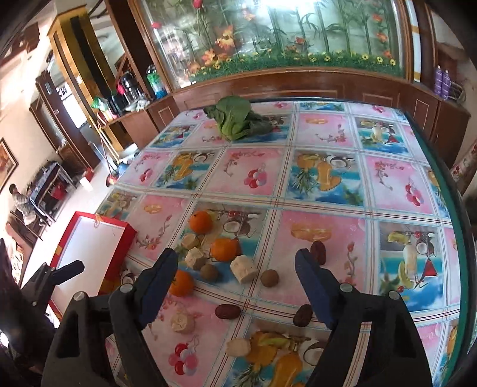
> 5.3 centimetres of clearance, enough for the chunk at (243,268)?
Yes
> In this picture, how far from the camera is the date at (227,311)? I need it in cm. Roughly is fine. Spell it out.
Eighteen centimetres
